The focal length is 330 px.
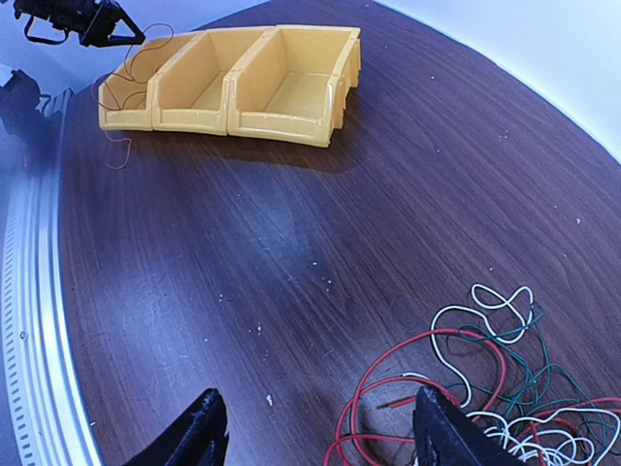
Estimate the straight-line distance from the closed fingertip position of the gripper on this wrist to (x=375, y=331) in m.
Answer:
0.174

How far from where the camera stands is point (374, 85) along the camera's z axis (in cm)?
42.1

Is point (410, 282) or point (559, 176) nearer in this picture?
point (410, 282)

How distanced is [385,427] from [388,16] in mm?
667

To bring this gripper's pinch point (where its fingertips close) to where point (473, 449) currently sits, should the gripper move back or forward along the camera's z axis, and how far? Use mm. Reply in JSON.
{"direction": "back", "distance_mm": 36}

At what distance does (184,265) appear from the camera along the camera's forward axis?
0.307 meters

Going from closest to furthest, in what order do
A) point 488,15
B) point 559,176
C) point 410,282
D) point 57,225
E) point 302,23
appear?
point 410,282
point 559,176
point 57,225
point 488,15
point 302,23

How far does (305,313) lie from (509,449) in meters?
0.205

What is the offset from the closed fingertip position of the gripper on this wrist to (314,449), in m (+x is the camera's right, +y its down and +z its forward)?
(-0.002, 0.111, 0.121)

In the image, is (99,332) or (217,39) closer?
(99,332)

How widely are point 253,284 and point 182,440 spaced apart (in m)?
0.229

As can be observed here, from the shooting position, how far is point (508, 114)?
1.225ft

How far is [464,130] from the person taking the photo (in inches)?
14.25

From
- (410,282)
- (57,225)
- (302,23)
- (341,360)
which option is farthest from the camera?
(302,23)

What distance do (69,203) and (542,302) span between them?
1.915 feet

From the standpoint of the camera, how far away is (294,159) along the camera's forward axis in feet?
1.188

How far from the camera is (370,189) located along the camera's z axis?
12.97 inches

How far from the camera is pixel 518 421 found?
0.194 meters

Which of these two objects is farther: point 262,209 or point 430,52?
point 430,52

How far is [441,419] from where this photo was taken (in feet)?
0.232

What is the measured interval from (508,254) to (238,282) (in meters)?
0.255

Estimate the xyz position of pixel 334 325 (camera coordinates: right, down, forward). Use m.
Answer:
(0.015, 0.078, 0.263)

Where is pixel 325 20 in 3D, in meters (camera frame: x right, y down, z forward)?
(0.020, -0.410, 0.554)

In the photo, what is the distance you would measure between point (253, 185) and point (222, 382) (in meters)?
0.202

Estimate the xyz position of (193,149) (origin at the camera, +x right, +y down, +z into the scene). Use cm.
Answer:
(-15.5, -10.3, 39.2)

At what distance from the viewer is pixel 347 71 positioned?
36.9 cm

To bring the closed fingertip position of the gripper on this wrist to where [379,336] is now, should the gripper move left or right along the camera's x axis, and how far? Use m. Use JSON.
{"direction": "right", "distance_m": 0.051}
